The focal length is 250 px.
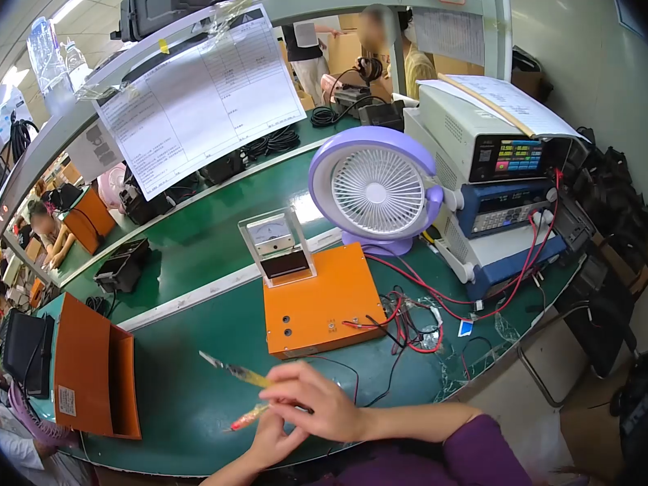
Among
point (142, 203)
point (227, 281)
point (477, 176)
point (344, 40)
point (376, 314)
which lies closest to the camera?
point (477, 176)

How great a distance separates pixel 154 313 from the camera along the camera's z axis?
526 millimetres

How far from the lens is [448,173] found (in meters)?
0.41

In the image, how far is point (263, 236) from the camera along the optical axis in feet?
1.29

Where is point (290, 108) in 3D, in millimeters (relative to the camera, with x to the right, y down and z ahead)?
(-51, -206, 342)

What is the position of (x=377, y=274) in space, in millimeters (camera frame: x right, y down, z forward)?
(109, 64, 496)

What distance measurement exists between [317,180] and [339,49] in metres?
2.55

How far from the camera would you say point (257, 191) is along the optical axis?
922 millimetres

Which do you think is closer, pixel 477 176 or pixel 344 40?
pixel 477 176

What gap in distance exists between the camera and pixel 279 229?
15.37 inches

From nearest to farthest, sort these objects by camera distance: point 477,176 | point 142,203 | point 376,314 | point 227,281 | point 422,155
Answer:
point 477,176
point 422,155
point 376,314
point 227,281
point 142,203

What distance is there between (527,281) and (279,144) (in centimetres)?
91.9

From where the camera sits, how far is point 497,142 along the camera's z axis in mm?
253

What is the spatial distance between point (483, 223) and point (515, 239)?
8.2 centimetres

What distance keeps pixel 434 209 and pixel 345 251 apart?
0.18 m

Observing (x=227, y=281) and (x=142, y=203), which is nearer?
(x=227, y=281)

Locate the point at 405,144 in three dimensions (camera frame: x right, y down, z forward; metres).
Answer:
(0.125, -0.151, 0.346)

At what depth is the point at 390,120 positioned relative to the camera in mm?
782

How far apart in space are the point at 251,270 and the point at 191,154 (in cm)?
31.7

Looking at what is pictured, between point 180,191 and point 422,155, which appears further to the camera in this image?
point 180,191

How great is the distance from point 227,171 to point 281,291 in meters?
0.58

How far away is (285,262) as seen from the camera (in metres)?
0.43

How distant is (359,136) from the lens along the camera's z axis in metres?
0.35
